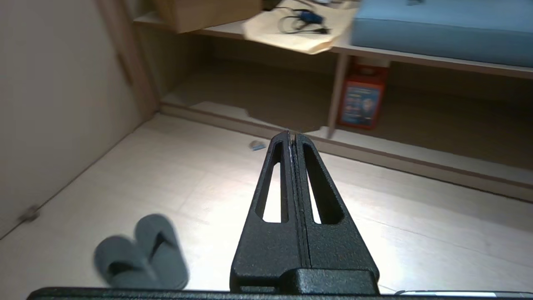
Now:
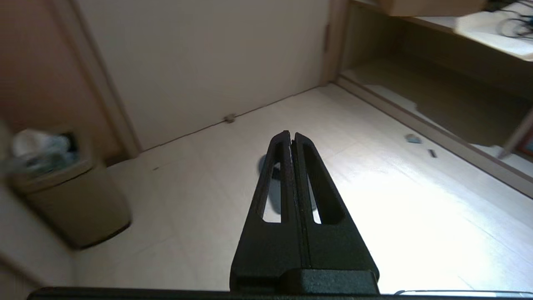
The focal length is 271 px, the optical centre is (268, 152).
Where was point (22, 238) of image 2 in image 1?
out of view
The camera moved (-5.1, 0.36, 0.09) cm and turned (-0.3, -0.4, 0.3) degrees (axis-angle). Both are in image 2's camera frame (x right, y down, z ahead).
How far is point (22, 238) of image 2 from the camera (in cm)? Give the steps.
Match in image 1: out of view, so can't triangulate
Depth ≈ 57.2 cm
